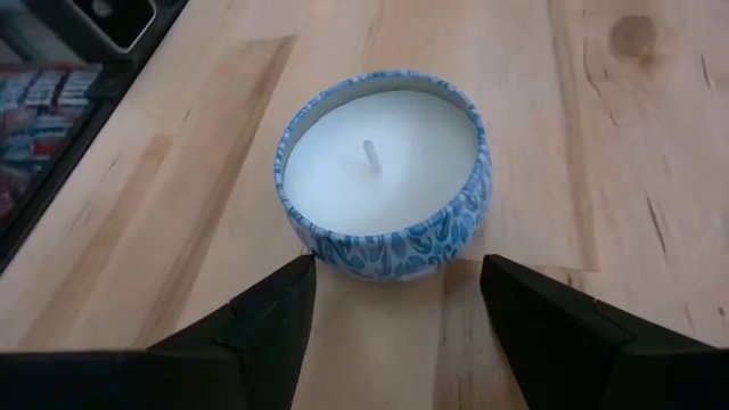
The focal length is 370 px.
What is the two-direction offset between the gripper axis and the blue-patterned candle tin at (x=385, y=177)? Shift 7 mm left and 26 mm up.
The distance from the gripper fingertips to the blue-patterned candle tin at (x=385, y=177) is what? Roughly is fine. About 1 inch straight-line.
